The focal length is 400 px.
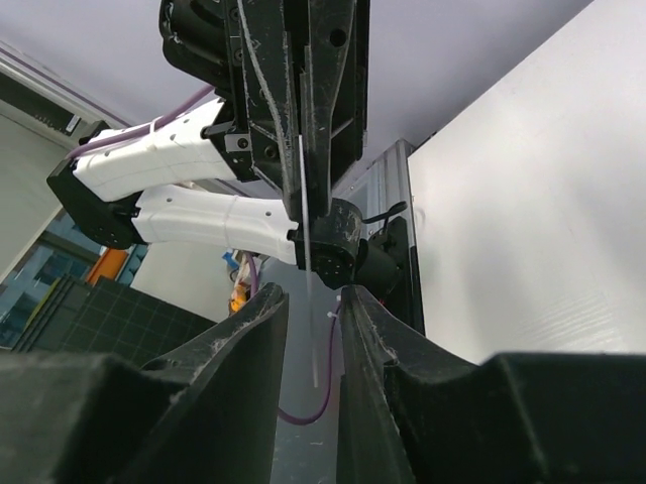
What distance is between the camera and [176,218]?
0.449 meters

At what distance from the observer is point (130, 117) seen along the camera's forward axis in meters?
0.701

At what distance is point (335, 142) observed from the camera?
20.6cm

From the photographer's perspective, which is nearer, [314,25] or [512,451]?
[512,451]

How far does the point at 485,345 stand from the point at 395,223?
9.62 inches

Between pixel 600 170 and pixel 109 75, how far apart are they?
2.283 ft

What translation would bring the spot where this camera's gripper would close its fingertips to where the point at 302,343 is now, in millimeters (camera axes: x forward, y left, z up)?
(466, 26, -144)

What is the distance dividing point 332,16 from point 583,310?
27.8 cm

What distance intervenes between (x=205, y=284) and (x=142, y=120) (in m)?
2.032

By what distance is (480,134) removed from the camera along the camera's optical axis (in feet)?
1.678

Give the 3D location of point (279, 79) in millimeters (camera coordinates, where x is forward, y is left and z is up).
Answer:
(163, 17, 66)

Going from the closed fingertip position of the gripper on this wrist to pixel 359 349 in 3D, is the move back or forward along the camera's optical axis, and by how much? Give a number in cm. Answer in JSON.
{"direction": "back", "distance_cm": 6.1}

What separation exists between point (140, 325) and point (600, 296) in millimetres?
2124

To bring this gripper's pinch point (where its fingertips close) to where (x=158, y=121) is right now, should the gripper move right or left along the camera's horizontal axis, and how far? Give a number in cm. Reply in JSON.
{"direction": "left", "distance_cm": 15.2}

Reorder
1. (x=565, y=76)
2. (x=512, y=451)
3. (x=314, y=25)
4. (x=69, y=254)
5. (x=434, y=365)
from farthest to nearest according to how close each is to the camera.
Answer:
(x=69, y=254), (x=565, y=76), (x=314, y=25), (x=434, y=365), (x=512, y=451)

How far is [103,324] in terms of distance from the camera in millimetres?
1932

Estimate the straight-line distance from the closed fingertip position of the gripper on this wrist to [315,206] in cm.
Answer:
3.2

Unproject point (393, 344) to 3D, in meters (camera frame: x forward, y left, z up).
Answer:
(0.083, -0.015, -0.022)

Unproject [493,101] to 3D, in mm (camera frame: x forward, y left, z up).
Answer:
(526, -231, 184)

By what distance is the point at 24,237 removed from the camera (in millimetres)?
2403

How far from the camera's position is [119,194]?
42.4 centimetres

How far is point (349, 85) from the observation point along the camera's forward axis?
193mm

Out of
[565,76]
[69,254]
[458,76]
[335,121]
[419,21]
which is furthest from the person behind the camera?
[69,254]

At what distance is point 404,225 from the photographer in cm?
54.1

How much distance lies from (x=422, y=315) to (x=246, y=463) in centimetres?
39.0

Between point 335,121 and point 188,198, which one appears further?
point 188,198

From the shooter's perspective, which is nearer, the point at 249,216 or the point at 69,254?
the point at 249,216
